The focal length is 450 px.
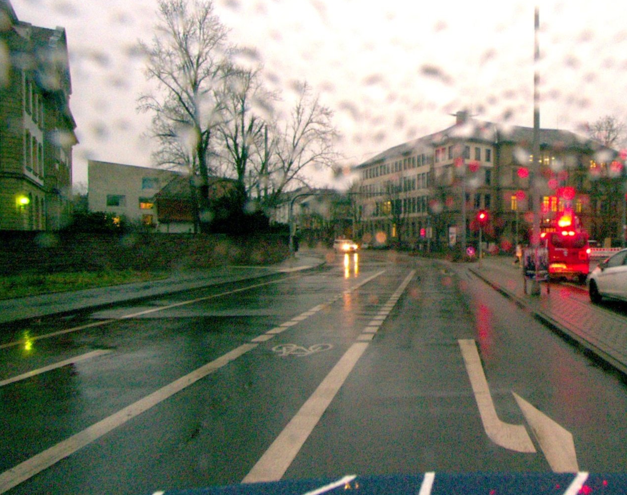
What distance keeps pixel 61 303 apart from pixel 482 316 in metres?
11.9

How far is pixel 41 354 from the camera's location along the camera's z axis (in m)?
9.02

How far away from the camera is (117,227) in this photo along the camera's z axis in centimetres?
2955

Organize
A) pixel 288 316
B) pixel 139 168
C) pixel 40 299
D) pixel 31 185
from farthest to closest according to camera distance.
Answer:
pixel 139 168
pixel 31 185
pixel 40 299
pixel 288 316

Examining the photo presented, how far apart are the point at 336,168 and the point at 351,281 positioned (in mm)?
19739

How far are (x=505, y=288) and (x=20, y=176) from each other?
35354 mm

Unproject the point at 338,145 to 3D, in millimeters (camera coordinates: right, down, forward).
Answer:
(2462, -8048, 36396)

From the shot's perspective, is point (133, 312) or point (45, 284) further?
point (45, 284)

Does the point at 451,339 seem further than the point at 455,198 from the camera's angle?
No

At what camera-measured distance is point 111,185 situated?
8820 cm

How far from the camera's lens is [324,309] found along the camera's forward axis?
40.8 ft

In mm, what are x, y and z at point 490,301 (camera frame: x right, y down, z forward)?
(4902, 1504, 11589)

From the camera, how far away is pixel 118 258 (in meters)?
29.3

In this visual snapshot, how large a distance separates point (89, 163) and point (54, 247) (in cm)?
6497

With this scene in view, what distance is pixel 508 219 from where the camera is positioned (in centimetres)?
6881

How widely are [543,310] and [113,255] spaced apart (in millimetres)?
25429

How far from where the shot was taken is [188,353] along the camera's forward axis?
8.14 metres

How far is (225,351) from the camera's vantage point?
8.05 metres

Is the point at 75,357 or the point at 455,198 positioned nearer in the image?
the point at 75,357

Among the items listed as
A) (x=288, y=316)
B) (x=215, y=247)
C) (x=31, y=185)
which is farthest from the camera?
(x=31, y=185)

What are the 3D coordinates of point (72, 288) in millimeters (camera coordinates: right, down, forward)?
(-7669, 1399, 18102)

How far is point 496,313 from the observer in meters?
9.76

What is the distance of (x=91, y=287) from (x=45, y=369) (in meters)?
11.7
